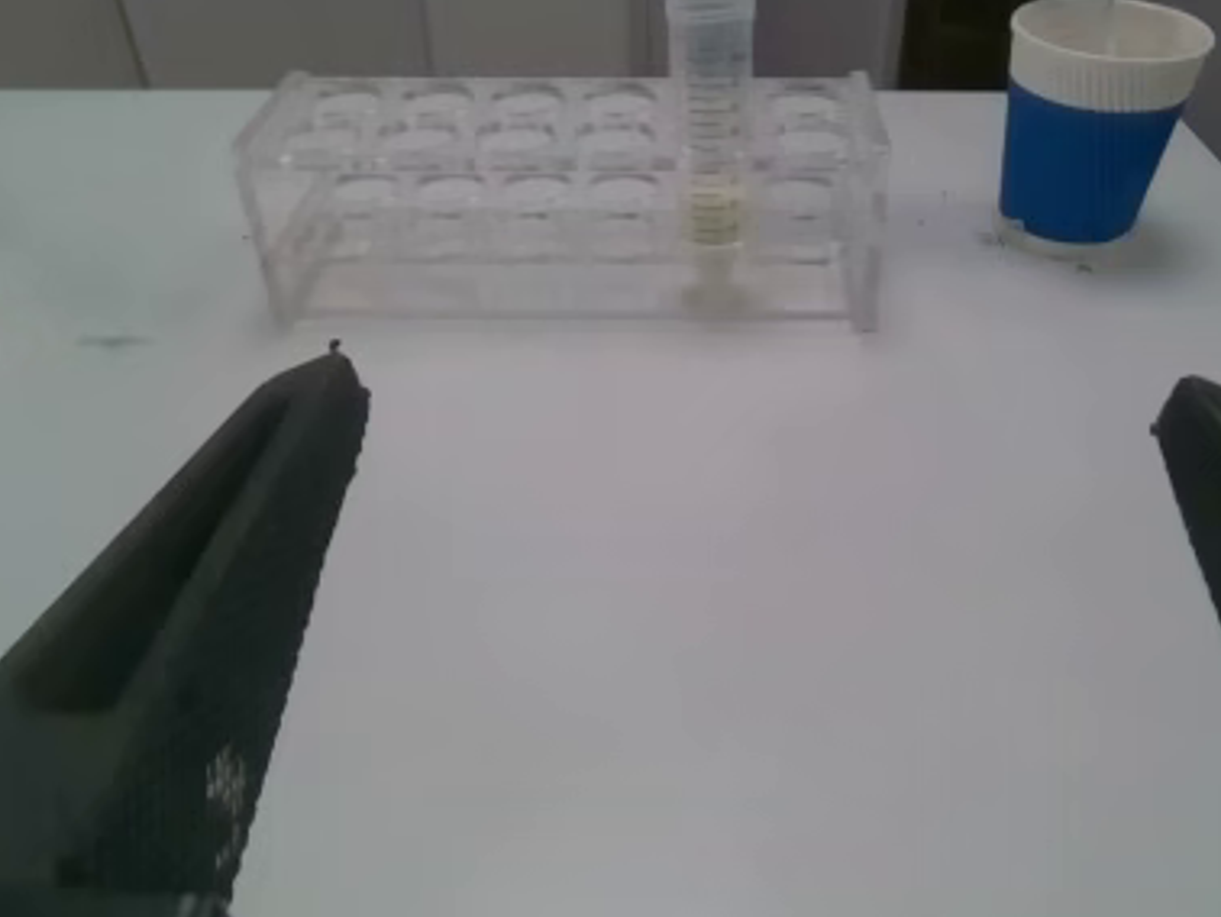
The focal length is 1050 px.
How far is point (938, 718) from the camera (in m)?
0.275
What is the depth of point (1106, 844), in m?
0.247
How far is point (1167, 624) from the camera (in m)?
0.298
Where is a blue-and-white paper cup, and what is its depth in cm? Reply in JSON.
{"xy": [1064, 163], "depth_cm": 42.9}
